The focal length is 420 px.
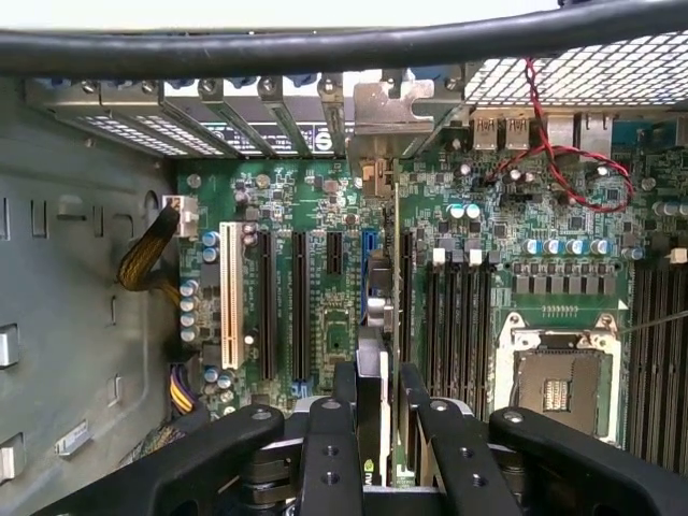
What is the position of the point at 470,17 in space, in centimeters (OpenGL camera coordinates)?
(3.0, 5.7, -9.8)

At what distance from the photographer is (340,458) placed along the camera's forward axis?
0.085m

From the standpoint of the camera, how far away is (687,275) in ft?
0.811

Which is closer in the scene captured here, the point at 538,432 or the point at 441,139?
the point at 538,432

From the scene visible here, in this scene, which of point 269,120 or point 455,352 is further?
point 455,352

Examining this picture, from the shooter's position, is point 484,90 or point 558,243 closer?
point 484,90

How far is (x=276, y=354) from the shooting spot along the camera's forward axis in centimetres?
25.6

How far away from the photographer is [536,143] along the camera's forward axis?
0.765 ft

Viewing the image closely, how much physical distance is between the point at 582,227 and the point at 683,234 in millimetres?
61

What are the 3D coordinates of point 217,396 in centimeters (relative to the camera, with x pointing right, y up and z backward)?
(-7.8, -8.2, -26.0)

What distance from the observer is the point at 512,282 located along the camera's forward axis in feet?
0.828

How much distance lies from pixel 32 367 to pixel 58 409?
2.4cm

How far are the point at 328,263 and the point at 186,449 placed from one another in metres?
0.166

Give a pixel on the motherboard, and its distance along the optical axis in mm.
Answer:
(324, 324), 257 mm

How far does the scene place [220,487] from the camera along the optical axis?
0.297 feet

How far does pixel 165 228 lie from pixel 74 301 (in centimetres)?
4.8

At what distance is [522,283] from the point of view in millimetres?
247

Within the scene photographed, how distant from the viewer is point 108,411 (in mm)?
198
